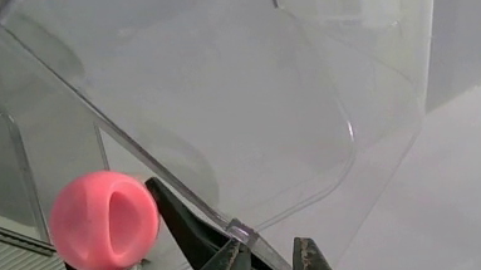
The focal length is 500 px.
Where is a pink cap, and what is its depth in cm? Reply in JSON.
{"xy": [102, 221], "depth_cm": 19.9}
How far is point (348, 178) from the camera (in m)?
0.794
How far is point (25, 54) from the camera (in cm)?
33.6
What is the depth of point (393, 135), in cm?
75.3
